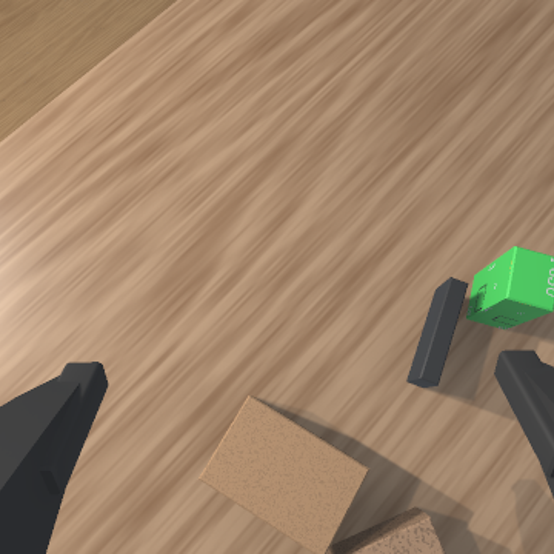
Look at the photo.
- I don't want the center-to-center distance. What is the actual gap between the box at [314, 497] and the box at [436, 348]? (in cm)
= 4.7
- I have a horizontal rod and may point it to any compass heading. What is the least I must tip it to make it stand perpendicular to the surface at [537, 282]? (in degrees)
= 90
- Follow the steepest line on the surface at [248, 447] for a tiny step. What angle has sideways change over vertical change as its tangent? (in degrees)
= 90
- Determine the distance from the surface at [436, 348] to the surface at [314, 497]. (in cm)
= 8.8
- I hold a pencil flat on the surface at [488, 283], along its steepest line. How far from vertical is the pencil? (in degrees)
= 0
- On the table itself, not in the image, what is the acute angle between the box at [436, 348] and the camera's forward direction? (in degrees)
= 25
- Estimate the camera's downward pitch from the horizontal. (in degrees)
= 75
